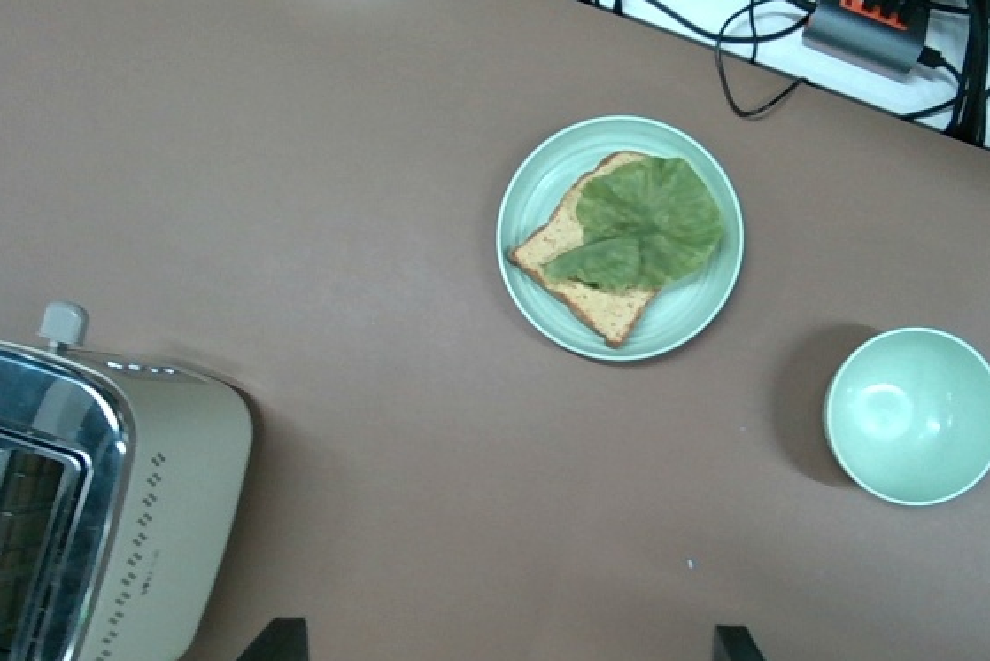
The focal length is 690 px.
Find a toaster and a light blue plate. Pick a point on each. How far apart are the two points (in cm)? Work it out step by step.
Toaster: at (114, 456), depth ≈ 40.7 cm
Light blue plate: at (688, 305), depth ≈ 56.7 cm
Gap across the image ≈ 39.0 cm
Depth gap = 56.7 - 40.7 = 16.0 cm
Distance = √(gap across the image² + depth gap²) = √(39.0² + 16.0²) = 42.2 cm
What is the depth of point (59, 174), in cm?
59.0
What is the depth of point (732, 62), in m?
0.581
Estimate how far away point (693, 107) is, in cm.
58.0
